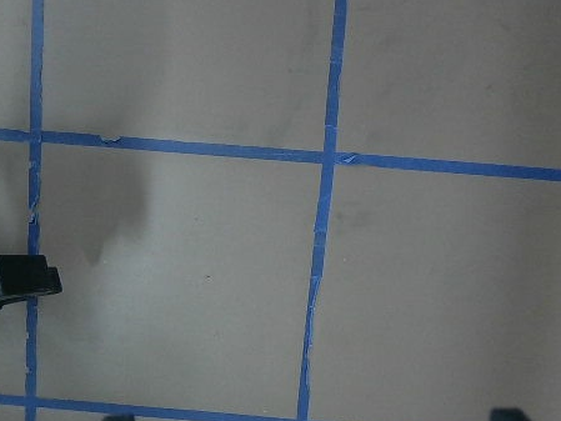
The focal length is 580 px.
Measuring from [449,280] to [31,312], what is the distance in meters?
0.361

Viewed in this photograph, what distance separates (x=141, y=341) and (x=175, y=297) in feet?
0.165

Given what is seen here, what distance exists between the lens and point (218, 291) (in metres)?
0.497

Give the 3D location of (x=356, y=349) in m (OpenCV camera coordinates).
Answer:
(0.066, 0.121, 0.505)

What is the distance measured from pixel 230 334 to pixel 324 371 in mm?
89

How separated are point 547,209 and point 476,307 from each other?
101mm

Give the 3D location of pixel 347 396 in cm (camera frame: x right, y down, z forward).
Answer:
(5.9, 16.4, 51.2)

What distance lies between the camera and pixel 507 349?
50.5 centimetres

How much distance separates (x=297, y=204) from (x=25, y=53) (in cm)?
25.4

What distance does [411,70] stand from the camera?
0.469 meters

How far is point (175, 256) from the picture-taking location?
1.615 ft

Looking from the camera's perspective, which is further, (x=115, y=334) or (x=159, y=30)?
(x=115, y=334)

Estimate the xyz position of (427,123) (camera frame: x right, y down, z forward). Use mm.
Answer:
(120, -71, 475)

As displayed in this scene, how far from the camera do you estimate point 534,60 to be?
468 millimetres

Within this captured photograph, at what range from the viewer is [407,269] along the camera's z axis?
494 mm

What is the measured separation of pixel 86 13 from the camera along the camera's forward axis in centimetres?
46.2

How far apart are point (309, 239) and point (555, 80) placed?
23.5 centimetres

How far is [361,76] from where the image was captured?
0.470 metres

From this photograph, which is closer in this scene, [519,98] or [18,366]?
[519,98]

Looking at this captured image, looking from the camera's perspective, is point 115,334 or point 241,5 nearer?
point 241,5

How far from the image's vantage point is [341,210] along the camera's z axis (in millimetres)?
486
